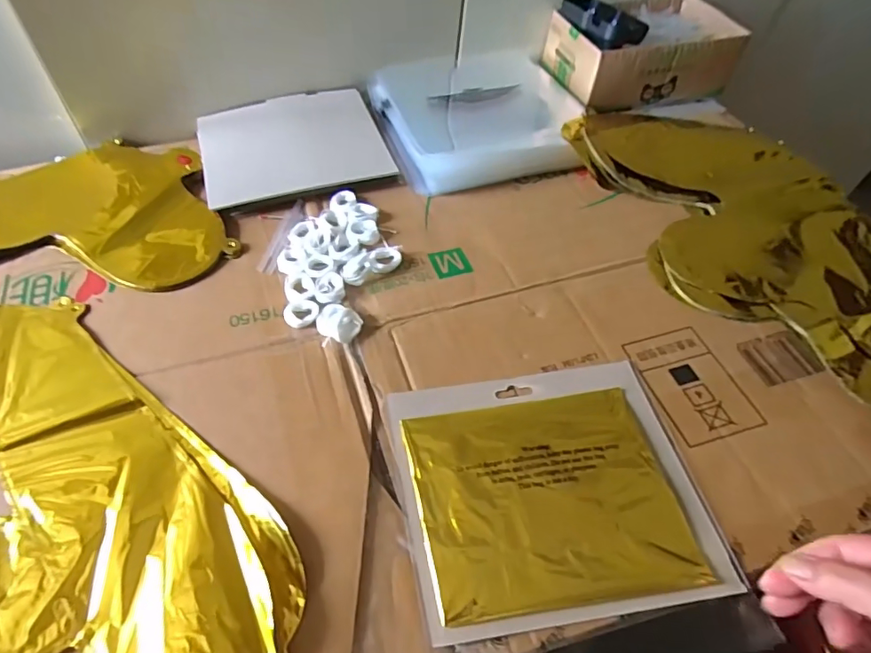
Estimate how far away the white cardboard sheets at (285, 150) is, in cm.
55.4
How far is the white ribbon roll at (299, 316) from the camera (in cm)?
43.2
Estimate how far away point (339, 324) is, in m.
0.413
